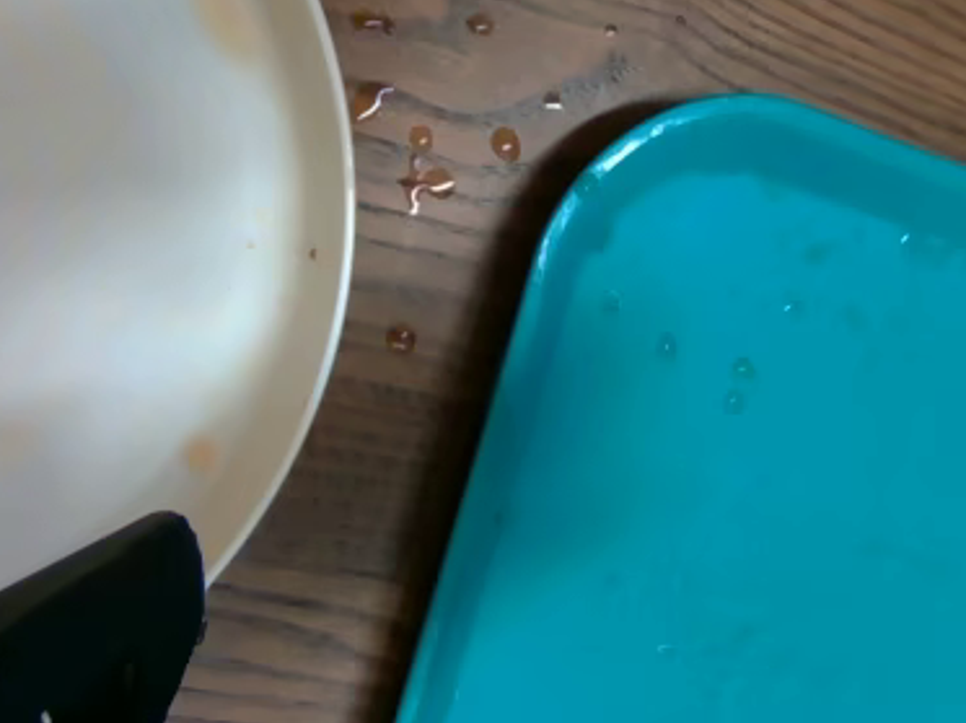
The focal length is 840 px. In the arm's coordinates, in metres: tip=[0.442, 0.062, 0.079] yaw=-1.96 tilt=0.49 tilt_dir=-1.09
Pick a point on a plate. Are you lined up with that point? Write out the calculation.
Plate: at (9, 182)
Going straight down, the gripper lands at: (468, 387)
Error right in the image ~ -0.079 m
Error up in the image ~ 0.042 m
Image right, in the arm's axes = (cos(yaw), sin(yaw)) = (cos(-1.96), sin(-1.96)) = (-0.379, -0.925)
Image up, in the arm's axes = (-sin(yaw), cos(yaw)) = (0.925, -0.379)
Move = error right * image right + error up * image up = -0.079 * (-0.379, -0.925) + 0.042 * (0.925, -0.379) = (0.069, 0.057) m
Goal = tip + move = (0.442, 0.062) + (0.069, 0.057) = (0.511, 0.119) m
Length of the move = sqrt(0.069**2 + 0.057**2) = 0.089 m
Lined up (within 0.02 m)? 0.089 >= 0.02, so no
